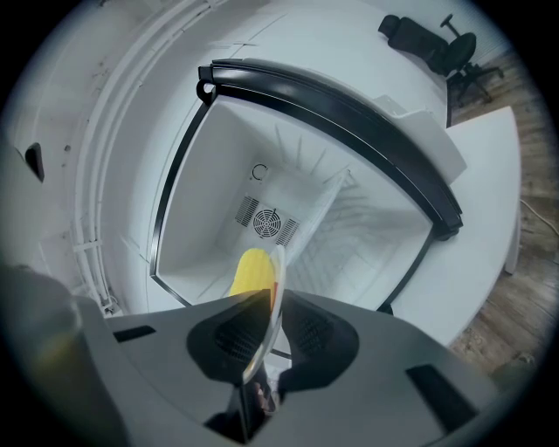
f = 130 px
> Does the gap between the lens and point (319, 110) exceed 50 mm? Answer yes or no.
Yes.
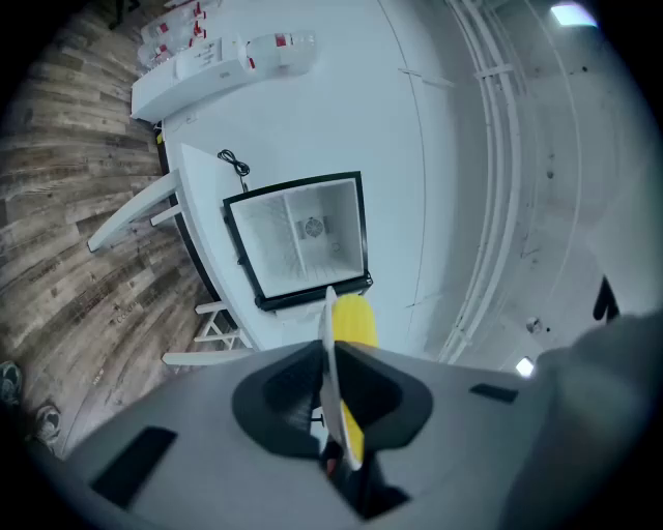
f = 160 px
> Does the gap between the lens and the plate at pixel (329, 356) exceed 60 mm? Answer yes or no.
Yes.
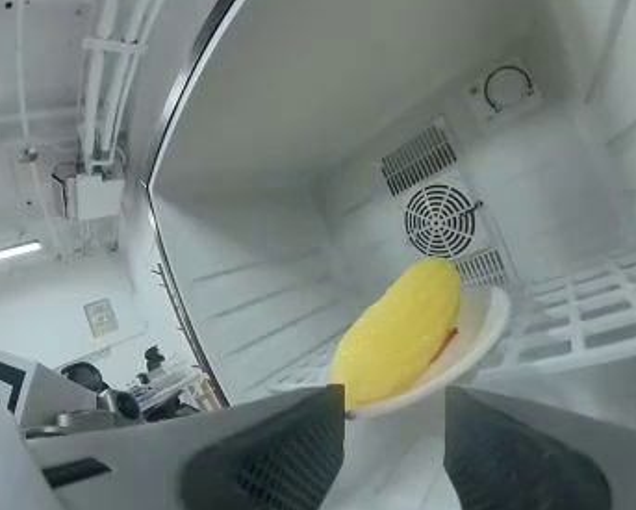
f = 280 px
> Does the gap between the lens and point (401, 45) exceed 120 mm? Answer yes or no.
Yes.
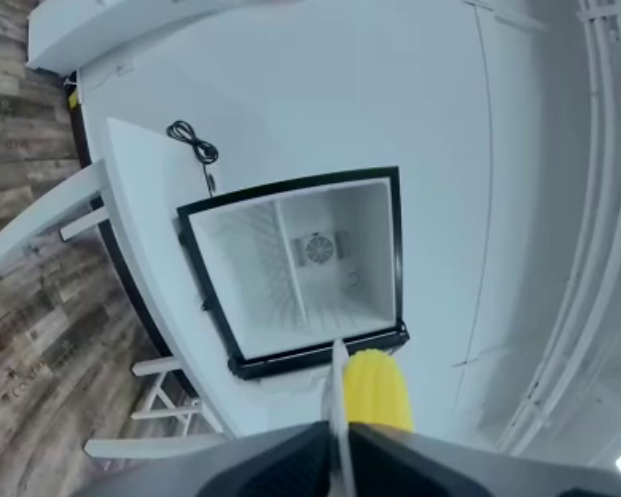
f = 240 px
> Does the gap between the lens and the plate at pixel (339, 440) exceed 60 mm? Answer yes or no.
Yes.
